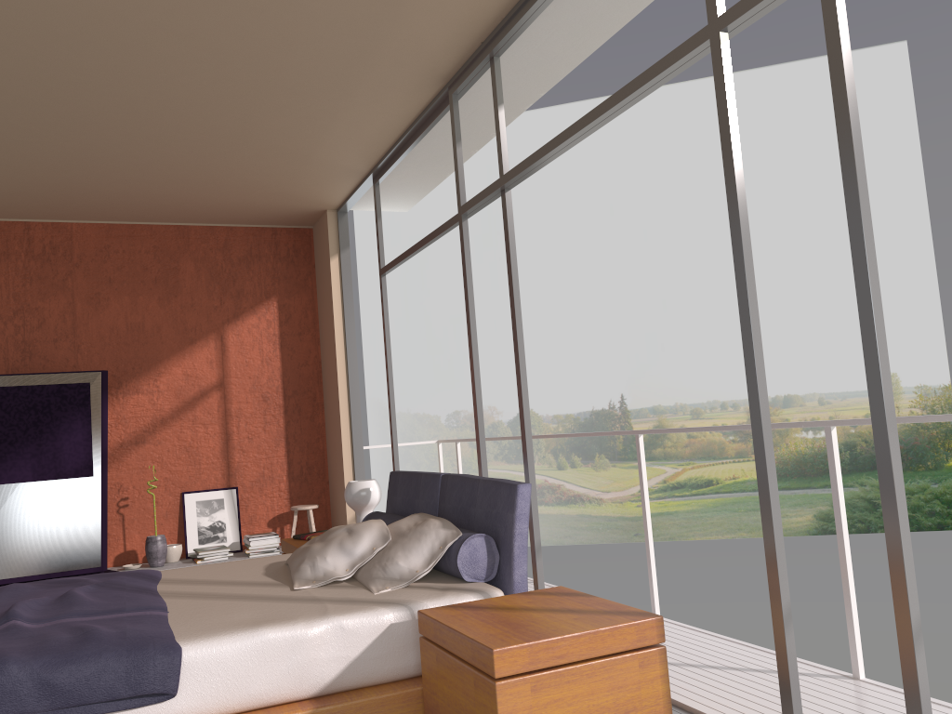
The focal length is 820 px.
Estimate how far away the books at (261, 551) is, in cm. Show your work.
Opposite edges: (245, 553), (281, 550)
True span ≈ 29.5 cm
Span in the image = √((281 - 245)² + (553 - 550)²) = 36 px
Distance = focal length · true span / span in the image = 820 · 29.5 / 36 = 671.9 cm
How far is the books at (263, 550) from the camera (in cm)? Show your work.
Opposite edges: (245, 552), (280, 548)
True span ≈ 29.3 cm
Span in the image = √((280 - 245)² + (552 - 548)²) = 35 px
Distance = focal length · true span / span in the image = 820 · 29.3 / 35 = 686.5 cm
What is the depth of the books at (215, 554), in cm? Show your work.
Opposite edges: (196, 556), (230, 553)
True span ≈ 27.4 cm
Span in the image = √((230 - 196)² + (556 - 553)²) = 34 px
Distance = focal length · true span / span in the image = 820 · 27.4 / 34 = 660.8 cm
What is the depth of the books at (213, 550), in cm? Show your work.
Opposite edges: (194, 551), (229, 548)
True span ≈ 28.6 cm
Span in the image = √((229 - 194)² + (551 - 548)²) = 35 px
Distance = focal length · true span / span in the image = 820 · 28.6 / 35 = 670.1 cm
